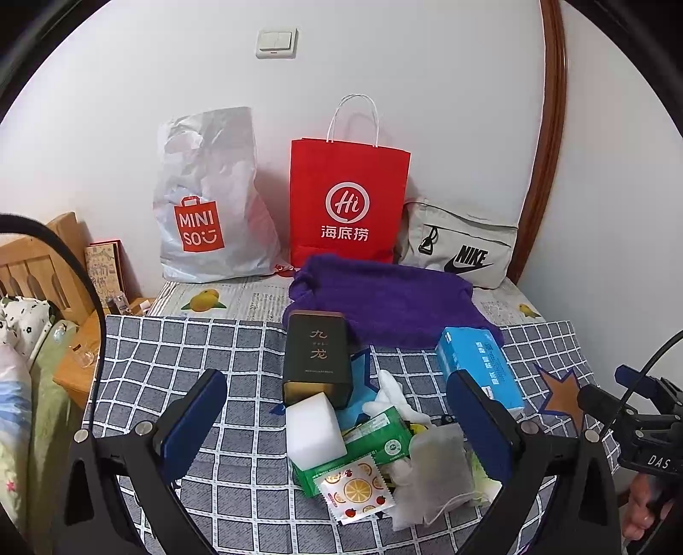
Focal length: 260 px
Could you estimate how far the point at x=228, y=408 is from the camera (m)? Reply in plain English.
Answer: The point at x=228, y=408 is at a depth of 0.288 m.
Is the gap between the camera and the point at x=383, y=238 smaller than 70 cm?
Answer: Yes.
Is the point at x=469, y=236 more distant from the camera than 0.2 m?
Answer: Yes.
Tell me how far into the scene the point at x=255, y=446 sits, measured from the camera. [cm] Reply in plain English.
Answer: The point at x=255, y=446 is at a depth of 25.3 cm.
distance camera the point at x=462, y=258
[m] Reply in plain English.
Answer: The point at x=462, y=258 has a depth from the camera of 0.553 m.
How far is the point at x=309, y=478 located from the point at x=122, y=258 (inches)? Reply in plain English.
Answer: The 3D distance between the point at x=309, y=478 and the point at x=122, y=258 comes to 32.4 in.
